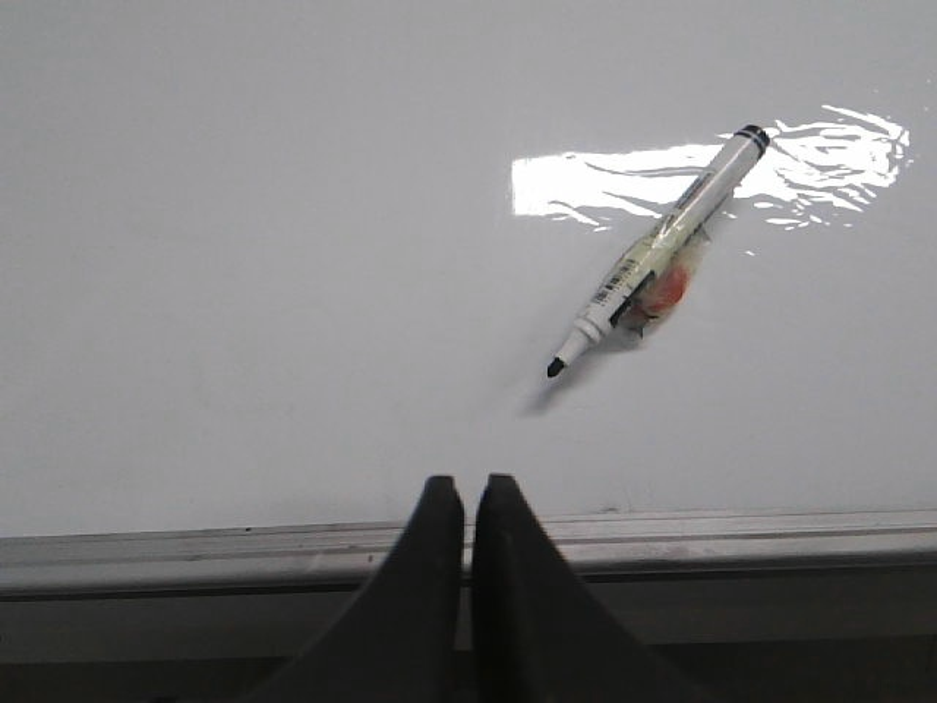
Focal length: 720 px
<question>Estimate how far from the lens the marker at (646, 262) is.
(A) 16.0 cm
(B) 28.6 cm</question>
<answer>B</answer>
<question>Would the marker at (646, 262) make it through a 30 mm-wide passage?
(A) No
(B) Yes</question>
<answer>B</answer>
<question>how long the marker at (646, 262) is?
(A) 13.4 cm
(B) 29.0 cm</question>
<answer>A</answer>
